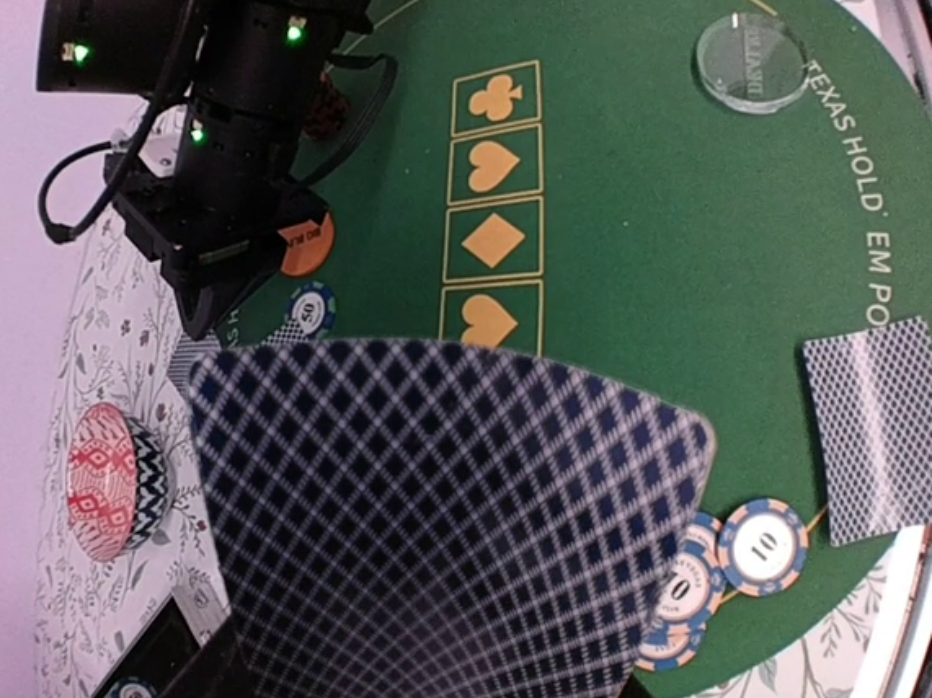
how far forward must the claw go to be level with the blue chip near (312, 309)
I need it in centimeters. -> Approximately 25.1 centimeters
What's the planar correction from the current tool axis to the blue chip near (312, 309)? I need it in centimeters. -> 5.8 centimeters left and 3.7 centimeters down
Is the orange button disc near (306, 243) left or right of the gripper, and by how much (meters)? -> 0.065 meters left
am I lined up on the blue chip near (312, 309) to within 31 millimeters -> No
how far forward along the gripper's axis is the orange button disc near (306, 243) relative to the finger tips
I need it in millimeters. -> Approximately 282 millimeters
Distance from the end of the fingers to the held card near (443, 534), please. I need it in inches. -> Approximately 1.8 inches
